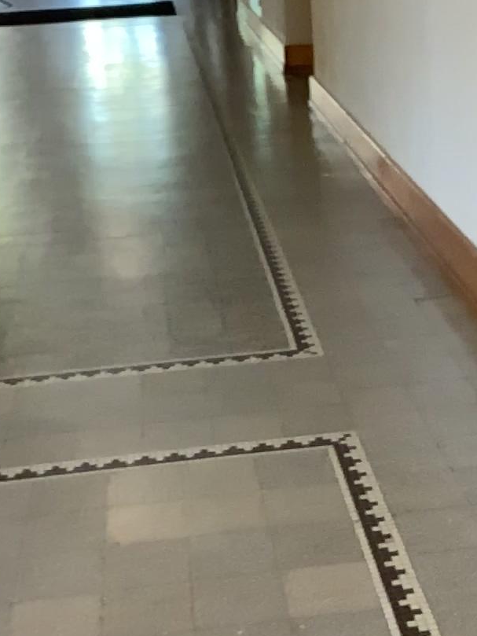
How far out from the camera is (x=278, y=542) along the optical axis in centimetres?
304

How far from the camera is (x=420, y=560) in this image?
2894 mm

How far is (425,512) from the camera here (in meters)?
3.11

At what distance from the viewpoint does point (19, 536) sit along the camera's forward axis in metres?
3.16

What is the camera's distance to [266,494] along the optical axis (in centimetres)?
328

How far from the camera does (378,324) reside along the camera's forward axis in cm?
440
